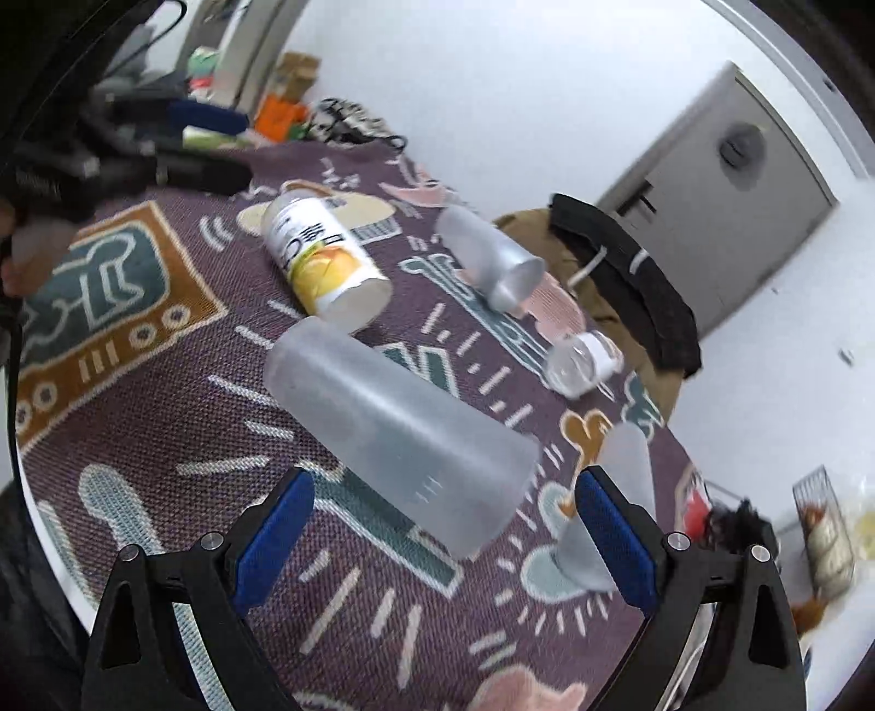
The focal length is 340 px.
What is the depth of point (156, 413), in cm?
14.5
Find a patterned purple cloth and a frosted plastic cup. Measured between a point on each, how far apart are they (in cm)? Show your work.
Patterned purple cloth: pixel (171, 344), depth ≈ 17.0 cm
Frosted plastic cup: pixel (451, 467), depth ≈ 15.2 cm
Gap across the image ≈ 19.5 cm
Depth gap = 17.0 - 15.2 = 1.8 cm
Distance = √(gap across the image² + depth gap²) = √(19.5² + 1.8²) = 19.6 cm
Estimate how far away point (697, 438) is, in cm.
98.5
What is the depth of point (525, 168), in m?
1.434
